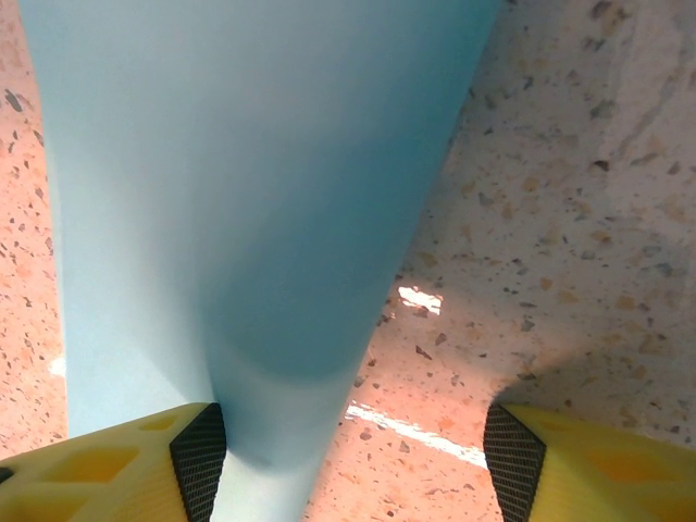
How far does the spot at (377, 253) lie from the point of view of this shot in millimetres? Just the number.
83

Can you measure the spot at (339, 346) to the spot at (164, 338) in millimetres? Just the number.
47

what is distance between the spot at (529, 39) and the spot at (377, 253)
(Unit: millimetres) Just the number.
43

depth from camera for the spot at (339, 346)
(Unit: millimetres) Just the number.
95

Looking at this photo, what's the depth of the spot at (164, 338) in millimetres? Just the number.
109

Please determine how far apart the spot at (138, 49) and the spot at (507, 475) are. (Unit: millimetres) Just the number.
108

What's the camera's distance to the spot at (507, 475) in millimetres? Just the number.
82

